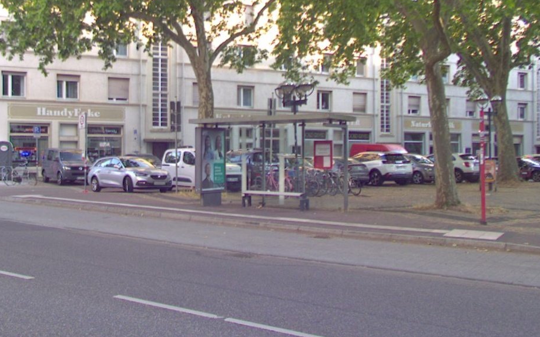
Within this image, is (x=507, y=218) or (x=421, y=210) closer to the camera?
(x=507, y=218)

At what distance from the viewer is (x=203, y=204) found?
16.9 m

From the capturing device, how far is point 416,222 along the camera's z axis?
555 inches

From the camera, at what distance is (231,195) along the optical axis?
70.4 feet

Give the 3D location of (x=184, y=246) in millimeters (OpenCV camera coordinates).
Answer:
(-1625, 1449, 11096)

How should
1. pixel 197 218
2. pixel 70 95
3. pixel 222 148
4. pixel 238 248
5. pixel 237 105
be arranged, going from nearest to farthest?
1. pixel 238 248
2. pixel 197 218
3. pixel 222 148
4. pixel 70 95
5. pixel 237 105

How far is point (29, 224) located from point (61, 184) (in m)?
17.1

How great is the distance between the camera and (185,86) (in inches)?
1624

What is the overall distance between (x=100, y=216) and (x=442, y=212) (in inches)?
345

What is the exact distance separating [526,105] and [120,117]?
44134 mm

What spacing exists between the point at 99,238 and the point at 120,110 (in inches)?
1097

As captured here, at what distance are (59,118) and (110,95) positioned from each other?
3.96m

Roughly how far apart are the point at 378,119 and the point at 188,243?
43092mm

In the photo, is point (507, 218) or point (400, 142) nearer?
point (507, 218)

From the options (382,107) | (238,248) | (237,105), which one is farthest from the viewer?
(382,107)

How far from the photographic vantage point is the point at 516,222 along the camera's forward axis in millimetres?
14338

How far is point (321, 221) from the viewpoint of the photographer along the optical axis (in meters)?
14.2

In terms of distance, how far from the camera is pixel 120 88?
38.4m

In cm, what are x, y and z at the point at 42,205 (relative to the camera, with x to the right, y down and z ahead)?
(-716, 118, 1765)

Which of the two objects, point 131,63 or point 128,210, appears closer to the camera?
point 128,210

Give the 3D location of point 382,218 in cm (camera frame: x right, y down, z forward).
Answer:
(252, 112, 1447)

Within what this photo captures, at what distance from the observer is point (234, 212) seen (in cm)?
1573

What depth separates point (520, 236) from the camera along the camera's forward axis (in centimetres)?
1222
